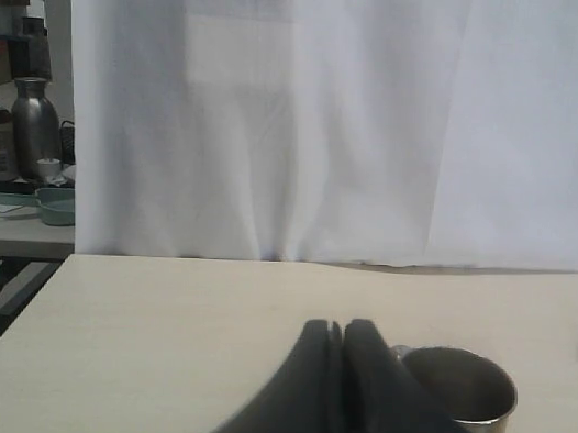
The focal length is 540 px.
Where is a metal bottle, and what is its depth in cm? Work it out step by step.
Pixel: (36, 125)
Opposite edges: (32, 77), (38, 159)
Apparent size = √((38 - 32)² + (159 - 77)²) = 82 px
Actual size ≈ 14.3 cm
Depth = focal length × actual size / apparent size = 540 × 14.3 / 82 = 94.2 cm
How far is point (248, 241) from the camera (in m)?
0.684
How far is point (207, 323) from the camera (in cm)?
54.9
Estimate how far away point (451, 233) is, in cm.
70.1
